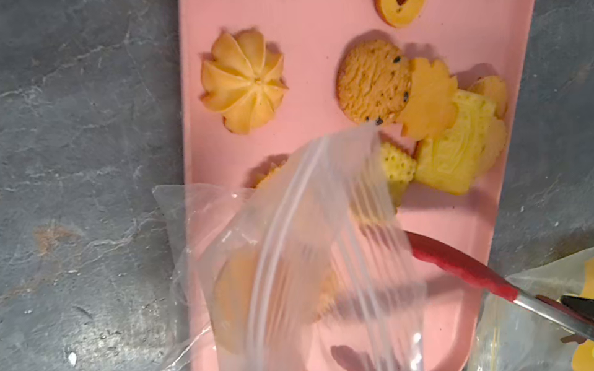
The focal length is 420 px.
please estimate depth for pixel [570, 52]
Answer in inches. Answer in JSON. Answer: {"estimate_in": 13.2}
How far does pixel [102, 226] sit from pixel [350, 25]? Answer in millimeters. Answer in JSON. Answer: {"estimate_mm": 158}
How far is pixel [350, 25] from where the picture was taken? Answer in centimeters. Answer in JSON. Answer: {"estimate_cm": 23.3}
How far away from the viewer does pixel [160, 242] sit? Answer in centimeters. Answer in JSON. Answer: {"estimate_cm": 20.1}
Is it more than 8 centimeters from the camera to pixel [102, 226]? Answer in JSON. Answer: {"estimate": true}
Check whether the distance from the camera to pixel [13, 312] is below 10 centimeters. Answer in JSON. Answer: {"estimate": false}
